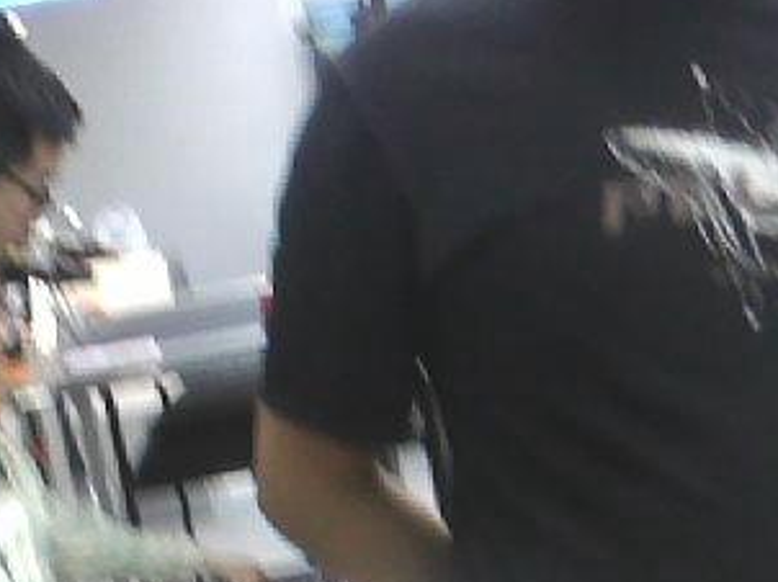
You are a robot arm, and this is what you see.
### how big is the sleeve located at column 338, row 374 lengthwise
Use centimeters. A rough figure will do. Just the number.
17

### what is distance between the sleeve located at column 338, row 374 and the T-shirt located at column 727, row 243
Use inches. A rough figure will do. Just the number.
8

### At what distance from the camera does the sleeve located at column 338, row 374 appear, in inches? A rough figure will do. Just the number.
27

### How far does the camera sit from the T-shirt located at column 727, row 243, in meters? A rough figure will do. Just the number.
0.61

